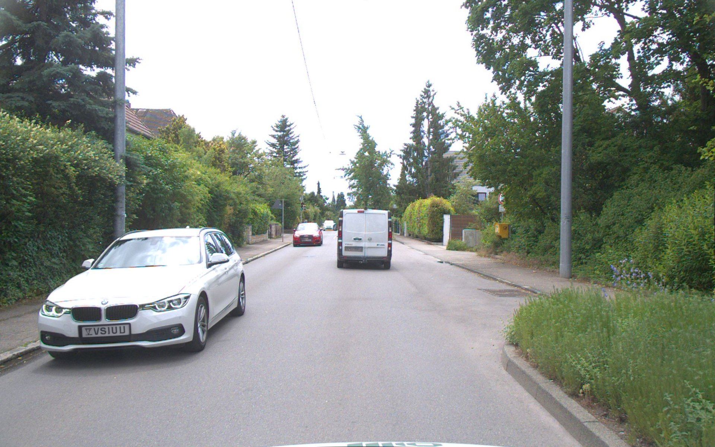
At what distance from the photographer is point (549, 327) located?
5.91m

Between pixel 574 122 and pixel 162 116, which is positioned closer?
pixel 574 122

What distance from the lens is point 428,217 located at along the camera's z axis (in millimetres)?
42755

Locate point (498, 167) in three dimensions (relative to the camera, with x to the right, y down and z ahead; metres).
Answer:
(4.99, -1.83, 22.19)

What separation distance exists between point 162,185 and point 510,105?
1343 centimetres

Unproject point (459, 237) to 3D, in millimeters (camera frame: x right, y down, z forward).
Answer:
(6730, 1174, 42088)

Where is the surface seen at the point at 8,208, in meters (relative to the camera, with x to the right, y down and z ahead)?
(-6.15, -0.18, 10.42)

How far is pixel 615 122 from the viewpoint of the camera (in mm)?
18354

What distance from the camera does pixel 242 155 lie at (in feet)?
177

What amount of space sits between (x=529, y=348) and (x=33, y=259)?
9.60 m

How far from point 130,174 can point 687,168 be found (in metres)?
15.7

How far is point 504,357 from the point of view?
22.3 feet

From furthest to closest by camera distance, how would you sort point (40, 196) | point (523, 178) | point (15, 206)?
point (523, 178) > point (40, 196) > point (15, 206)

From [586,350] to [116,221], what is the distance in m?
12.9

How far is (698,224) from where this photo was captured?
1107 centimetres

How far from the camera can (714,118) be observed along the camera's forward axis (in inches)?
648

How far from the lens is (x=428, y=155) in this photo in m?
64.7

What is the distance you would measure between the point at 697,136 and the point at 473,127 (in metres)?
8.34

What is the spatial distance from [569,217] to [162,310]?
15.4 metres

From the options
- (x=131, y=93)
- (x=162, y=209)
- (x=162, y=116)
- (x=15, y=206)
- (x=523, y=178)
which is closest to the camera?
(x=15, y=206)

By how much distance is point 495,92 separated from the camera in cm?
2181

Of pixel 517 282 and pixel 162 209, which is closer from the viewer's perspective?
pixel 517 282

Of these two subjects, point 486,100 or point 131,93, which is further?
point 486,100
